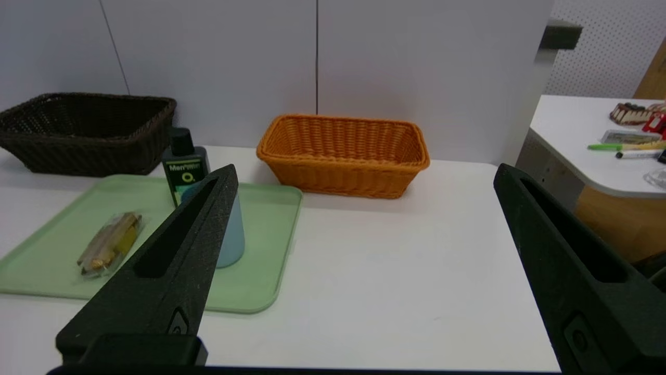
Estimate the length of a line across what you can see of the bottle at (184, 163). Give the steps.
Real span ~ 6.5 cm
Opposite edges: (164, 169), (207, 157)
Span in the image = sqrt((207 - 164)**2 + (169 - 157)**2) = 45 px
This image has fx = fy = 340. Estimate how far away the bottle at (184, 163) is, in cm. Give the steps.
Distance = focal length * real span / span in the image = 340 * 6.5 / 45 = 49.1 cm
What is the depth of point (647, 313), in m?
0.06
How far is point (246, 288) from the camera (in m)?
0.43
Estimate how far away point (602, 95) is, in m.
1.32
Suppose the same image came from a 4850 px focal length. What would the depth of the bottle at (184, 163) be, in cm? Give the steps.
Distance = focal length * real span / span in the image = 4850 * 6.5 / 45 = 700.6 cm
